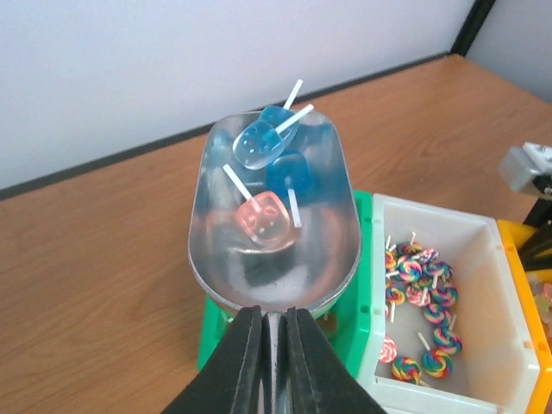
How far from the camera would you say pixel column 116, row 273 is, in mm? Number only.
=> 342
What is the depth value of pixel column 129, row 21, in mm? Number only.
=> 371
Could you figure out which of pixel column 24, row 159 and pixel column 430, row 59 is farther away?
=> pixel column 430, row 59
